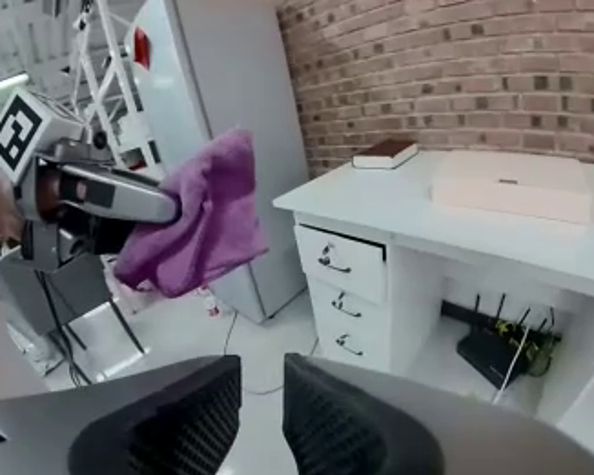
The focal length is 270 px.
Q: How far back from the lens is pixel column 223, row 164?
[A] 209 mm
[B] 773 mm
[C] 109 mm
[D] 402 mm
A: A
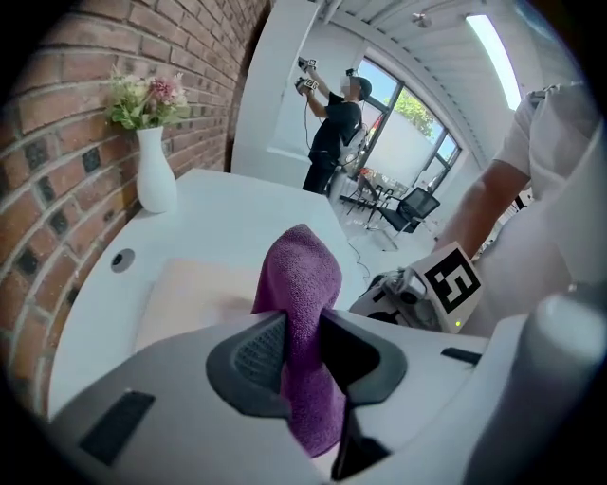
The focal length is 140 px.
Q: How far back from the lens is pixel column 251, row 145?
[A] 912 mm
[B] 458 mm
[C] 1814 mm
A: A
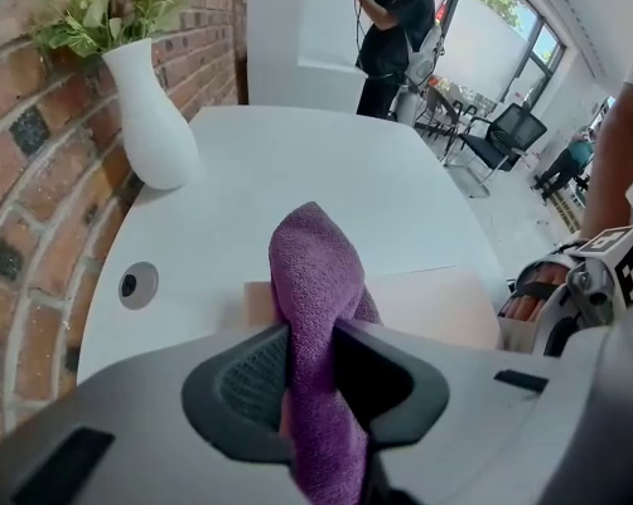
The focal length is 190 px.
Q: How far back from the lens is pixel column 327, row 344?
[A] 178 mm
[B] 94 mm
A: B
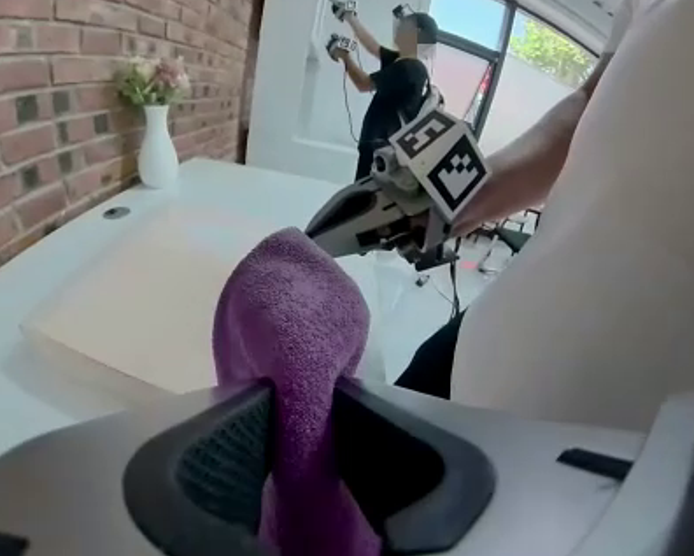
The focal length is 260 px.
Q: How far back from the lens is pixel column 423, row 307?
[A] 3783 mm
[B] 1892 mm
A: B
